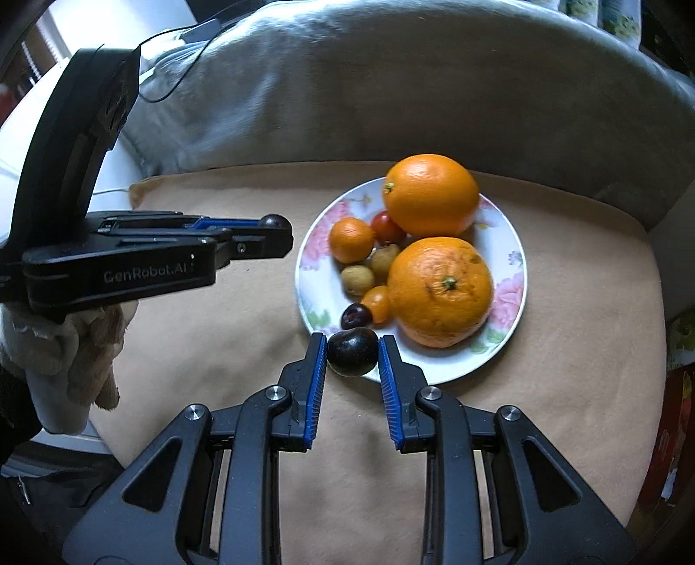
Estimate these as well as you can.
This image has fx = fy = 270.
camera range to the spot at <167, 286> ... 77 millimetres
depth of the spot at <198, 271> ... 87 millimetres
nearer item, the spot at <156, 201> vs the spot at <220, 287> ... the spot at <220, 287>
